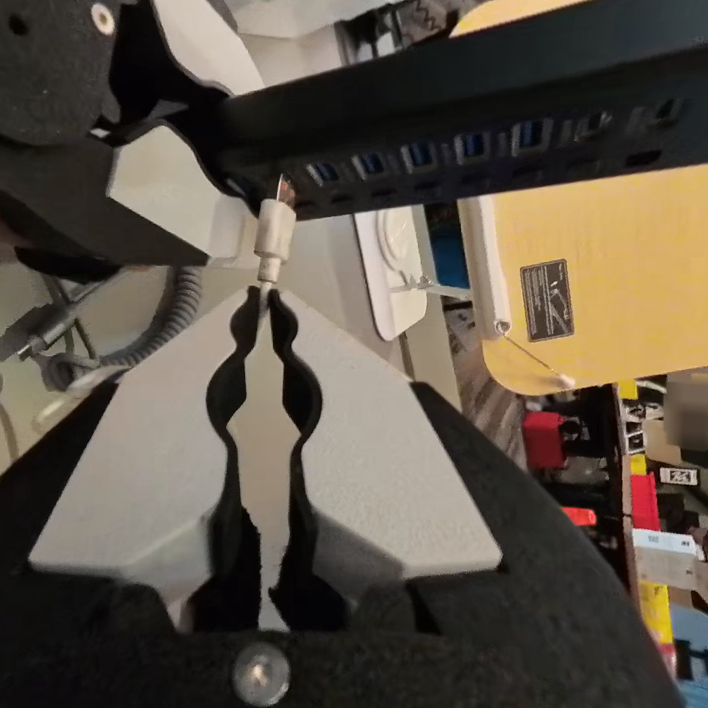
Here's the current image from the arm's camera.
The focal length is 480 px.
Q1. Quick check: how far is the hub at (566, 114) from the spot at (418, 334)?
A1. 53.2cm.

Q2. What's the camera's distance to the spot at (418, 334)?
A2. 65.1cm.

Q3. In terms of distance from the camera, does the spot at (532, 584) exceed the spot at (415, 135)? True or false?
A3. False.

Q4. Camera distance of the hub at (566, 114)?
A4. 12.1cm.

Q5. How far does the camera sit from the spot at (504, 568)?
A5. 6.9cm.

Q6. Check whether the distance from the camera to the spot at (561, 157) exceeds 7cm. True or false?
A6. True.

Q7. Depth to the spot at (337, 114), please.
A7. 12.7cm.

